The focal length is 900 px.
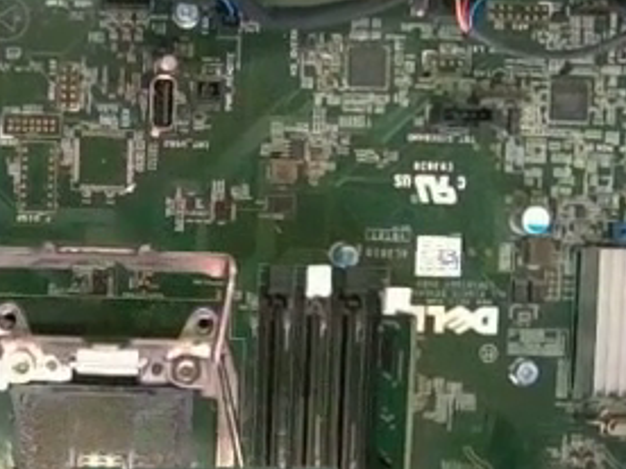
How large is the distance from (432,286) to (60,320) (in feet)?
0.35

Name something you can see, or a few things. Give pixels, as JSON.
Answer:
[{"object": "open socket", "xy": [103, 467]}]

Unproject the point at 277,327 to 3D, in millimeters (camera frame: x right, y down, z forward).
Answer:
(-10, 26, 256)

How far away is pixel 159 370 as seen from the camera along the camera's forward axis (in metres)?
0.25

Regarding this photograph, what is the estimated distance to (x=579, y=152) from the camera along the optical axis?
0.900 ft

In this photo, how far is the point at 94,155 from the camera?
0.819 feet

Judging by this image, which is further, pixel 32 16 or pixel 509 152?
pixel 509 152

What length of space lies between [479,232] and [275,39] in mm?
80

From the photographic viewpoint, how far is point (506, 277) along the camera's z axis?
0.27 metres

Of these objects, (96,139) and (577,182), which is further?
(577,182)

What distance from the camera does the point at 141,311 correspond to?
25.3 cm

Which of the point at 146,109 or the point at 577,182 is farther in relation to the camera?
the point at 577,182

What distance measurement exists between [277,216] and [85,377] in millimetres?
72

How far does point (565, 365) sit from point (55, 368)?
0.484ft

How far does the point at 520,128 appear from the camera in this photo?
0.27 meters

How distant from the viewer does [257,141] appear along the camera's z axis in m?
0.26

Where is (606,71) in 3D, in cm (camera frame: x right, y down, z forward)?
(8.2, -4.6, 27.5)

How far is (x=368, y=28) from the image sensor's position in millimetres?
263
